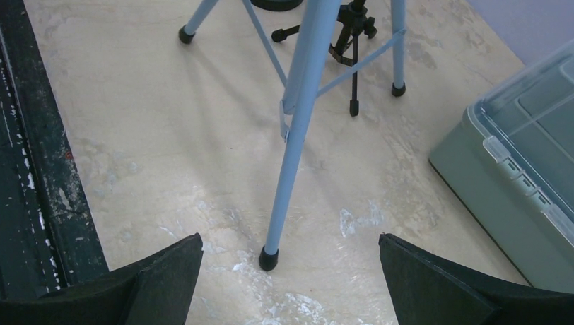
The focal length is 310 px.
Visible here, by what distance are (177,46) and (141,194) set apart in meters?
0.21

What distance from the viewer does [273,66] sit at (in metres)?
0.44

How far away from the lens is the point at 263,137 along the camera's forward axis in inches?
15.27

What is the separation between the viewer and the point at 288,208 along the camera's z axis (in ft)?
1.16

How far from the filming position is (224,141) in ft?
1.24

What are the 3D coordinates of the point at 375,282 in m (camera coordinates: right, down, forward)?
(0.098, 0.133, 0.334)

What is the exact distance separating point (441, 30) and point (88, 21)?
554 millimetres

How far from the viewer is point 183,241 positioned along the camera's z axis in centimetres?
12.6

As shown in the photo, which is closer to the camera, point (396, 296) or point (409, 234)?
point (396, 296)

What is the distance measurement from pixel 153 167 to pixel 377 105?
308 mm

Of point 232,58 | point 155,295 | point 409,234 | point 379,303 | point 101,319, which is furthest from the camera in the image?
point 232,58

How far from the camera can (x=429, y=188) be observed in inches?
15.56

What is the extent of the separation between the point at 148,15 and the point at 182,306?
0.44 metres

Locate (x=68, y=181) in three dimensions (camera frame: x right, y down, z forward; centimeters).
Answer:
(-23.4, 2.0, 33.2)

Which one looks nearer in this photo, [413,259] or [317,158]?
[413,259]

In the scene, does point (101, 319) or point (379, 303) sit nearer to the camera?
point (101, 319)

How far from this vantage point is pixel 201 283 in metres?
0.31

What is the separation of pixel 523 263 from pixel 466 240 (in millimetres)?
64

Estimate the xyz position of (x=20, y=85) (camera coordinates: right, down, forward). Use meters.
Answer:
(-0.315, -0.091, 0.369)

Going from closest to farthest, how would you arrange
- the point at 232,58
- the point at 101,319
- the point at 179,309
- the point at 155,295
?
the point at 101,319
the point at 155,295
the point at 179,309
the point at 232,58

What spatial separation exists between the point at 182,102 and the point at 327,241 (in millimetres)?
248

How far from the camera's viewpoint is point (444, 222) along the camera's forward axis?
378mm

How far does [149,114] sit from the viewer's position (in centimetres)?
37.6
